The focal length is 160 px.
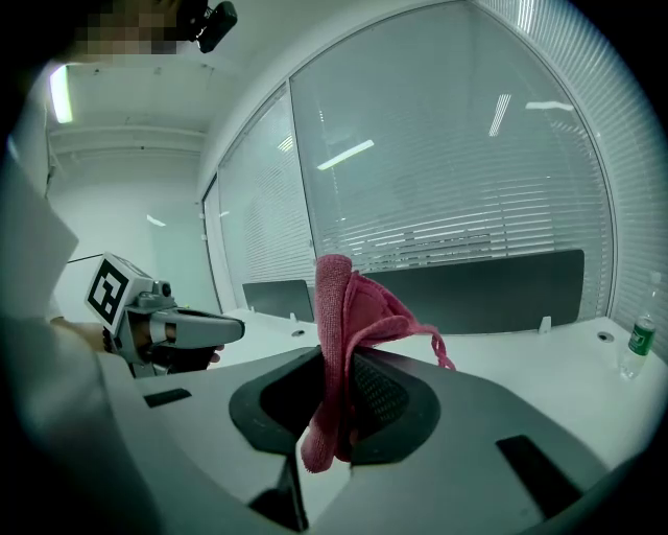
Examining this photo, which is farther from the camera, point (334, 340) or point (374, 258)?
point (374, 258)

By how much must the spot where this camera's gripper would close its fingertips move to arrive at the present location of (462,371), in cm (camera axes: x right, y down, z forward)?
(32.7, 20.5, 19.1)

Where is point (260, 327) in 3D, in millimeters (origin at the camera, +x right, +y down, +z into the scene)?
(-470, 347, 874)

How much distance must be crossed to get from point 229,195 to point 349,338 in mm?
1718

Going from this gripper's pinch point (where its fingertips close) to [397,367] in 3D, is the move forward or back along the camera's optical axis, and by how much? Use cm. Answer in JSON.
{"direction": "back", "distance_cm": 3.4}

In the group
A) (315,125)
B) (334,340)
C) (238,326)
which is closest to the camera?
(334,340)

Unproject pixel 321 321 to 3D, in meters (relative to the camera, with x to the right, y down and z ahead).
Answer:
(-0.010, 0.034, 0.101)

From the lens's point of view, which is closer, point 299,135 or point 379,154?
point 379,154

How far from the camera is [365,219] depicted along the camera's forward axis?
0.596m

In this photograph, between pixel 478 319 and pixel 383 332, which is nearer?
pixel 383 332

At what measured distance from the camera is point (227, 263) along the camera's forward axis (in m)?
1.481

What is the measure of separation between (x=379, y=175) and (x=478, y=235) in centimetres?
40.3

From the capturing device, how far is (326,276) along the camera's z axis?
0.109 m

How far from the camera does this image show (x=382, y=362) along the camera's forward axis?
79mm

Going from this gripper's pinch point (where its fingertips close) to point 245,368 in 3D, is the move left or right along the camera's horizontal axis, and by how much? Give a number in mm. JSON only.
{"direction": "left", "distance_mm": 40}

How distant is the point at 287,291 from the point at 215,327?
74.7 centimetres

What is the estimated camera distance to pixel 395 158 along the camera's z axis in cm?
48.3

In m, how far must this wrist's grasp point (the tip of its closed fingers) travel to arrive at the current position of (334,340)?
0.014

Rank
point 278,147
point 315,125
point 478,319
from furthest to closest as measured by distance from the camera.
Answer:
point 278,147 → point 315,125 → point 478,319

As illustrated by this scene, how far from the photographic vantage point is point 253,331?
32.62 inches

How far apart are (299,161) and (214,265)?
2.015 m

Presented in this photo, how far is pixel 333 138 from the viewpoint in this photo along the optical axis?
1.953 ft

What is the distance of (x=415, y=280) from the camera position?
49.0cm

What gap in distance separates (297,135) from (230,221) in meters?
1.025

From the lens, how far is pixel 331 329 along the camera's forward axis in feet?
0.322

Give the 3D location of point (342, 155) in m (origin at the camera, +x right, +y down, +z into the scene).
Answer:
(0.023, -0.498, 0.590)

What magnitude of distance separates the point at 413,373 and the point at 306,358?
58 millimetres
